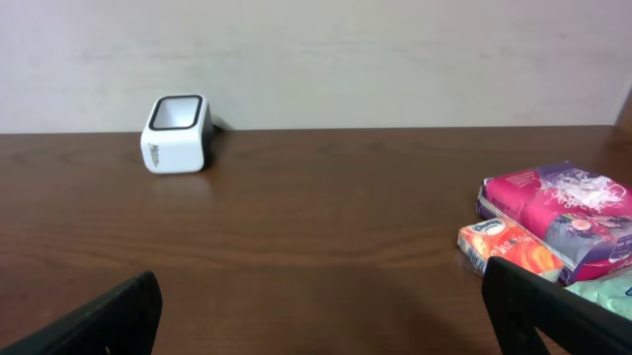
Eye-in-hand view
* **fingertips to the orange pack at (497, 237) along approach axis:** 0.187m.
* **fingertip approach distance the teal packet at (606, 290):** 0.130m.
* **the teal packet at (606, 290) sideways distance from gripper:** Right: 0.242m.
